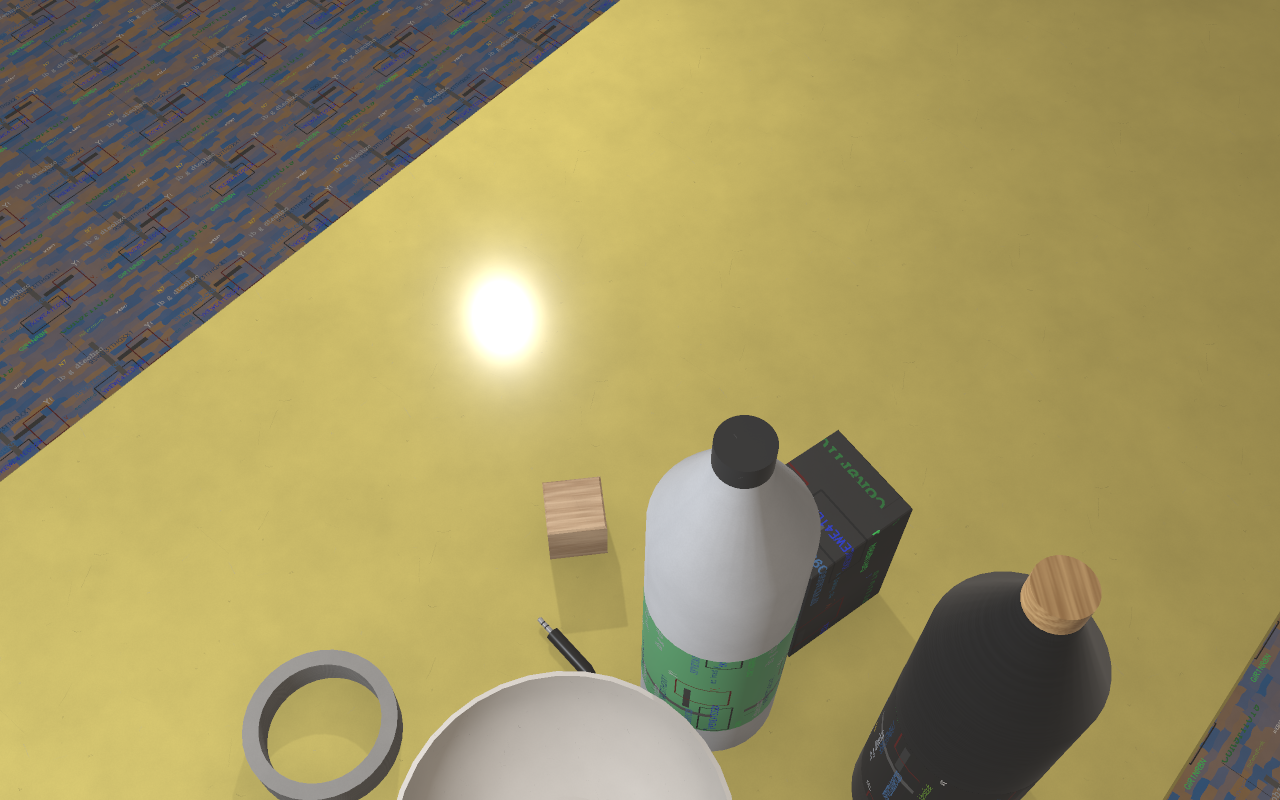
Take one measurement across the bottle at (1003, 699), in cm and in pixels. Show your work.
True size ≈ 8.3 cm
Edge pixels: (912, 652), (1078, 737)
Apparent size = √((1078 - 912)² + (737 - 652)²) = 186 px
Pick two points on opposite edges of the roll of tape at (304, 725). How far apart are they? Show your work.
True size ≈ 9.9 cm
Edge pixels: (243, 725), (402, 725)
Apparent size = 402 - 243 = 159 px
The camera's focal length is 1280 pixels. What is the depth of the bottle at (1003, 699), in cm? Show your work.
Distance = focal length × true size / apparent size = 1280 × 8.3 / 186 = 57.1 cm
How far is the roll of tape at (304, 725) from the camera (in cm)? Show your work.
Distance = focal length × true size / apparent size = 1280 × 9.9 / 159 = 79.7 cm
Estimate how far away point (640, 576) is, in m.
0.88
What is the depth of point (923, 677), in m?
0.61
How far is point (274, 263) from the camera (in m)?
2.23
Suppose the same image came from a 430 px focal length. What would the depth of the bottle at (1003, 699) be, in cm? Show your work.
Distance = focal length × true size / apparent size = 430 × 8.3 / 186 = 19.2 cm
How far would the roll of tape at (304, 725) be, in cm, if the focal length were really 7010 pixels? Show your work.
Distance = focal length × true size / apparent size = 7010 × 9.9 / 159 = 436.5 cm
